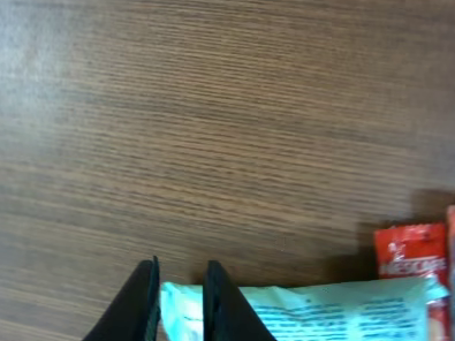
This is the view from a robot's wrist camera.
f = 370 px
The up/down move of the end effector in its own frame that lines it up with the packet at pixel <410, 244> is 4.8 cm down.
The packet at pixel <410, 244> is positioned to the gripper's right.
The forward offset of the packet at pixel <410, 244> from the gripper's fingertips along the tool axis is 7.0 cm.
